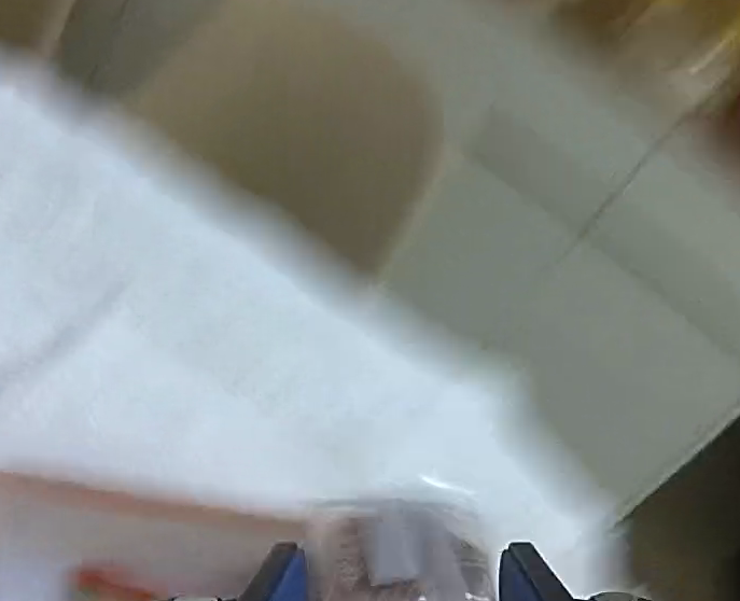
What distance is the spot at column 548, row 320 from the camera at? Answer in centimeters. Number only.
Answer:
134.0
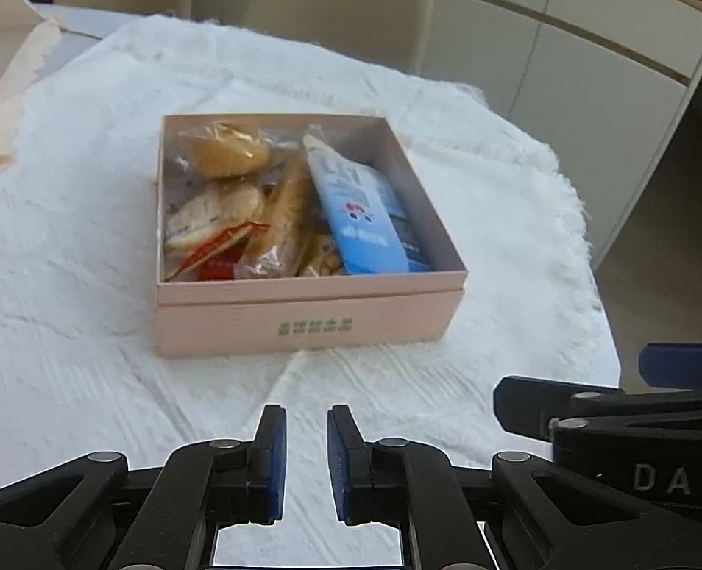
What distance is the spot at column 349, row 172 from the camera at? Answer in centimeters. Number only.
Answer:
41.9
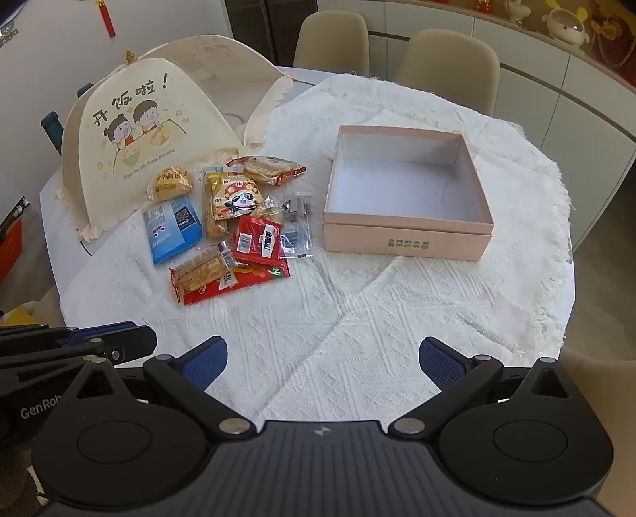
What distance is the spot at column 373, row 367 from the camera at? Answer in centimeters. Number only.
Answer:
29.5
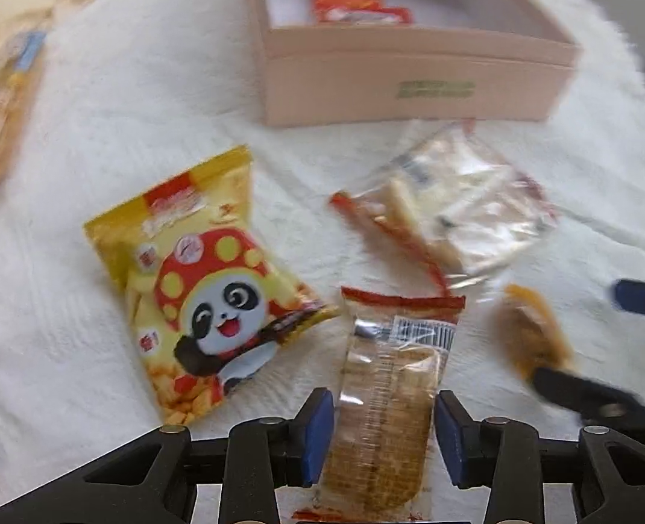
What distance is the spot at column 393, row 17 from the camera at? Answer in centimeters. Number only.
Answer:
31.2
